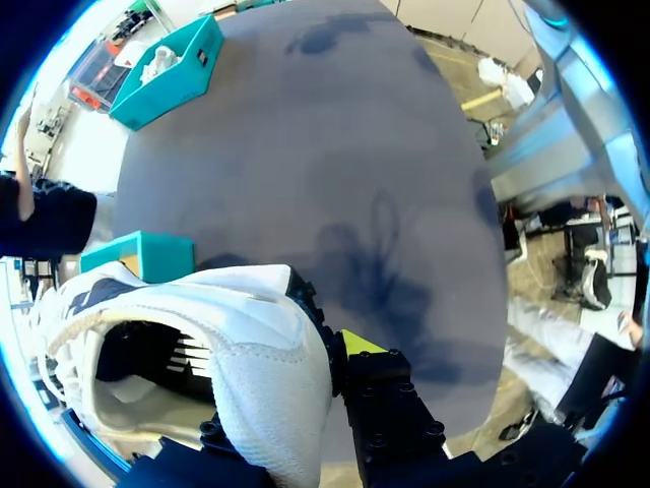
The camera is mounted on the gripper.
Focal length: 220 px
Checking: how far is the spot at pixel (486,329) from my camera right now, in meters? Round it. 0.33
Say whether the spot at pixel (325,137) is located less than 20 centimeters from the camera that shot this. No.
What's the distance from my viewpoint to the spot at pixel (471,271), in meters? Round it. 0.34
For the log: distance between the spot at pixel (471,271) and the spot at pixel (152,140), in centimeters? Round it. 84
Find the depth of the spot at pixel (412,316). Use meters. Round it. 0.34
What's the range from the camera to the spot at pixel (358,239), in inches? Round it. 14
